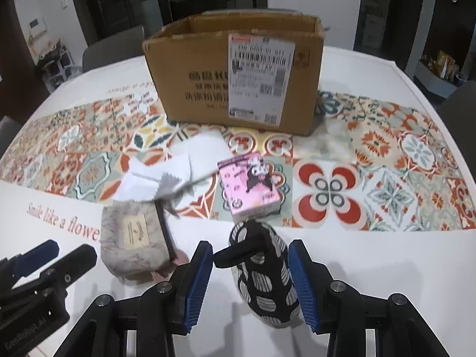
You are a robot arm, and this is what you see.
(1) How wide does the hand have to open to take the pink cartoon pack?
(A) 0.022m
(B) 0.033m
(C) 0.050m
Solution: C
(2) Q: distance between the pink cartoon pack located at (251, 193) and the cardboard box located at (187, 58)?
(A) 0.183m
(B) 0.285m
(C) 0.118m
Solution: A
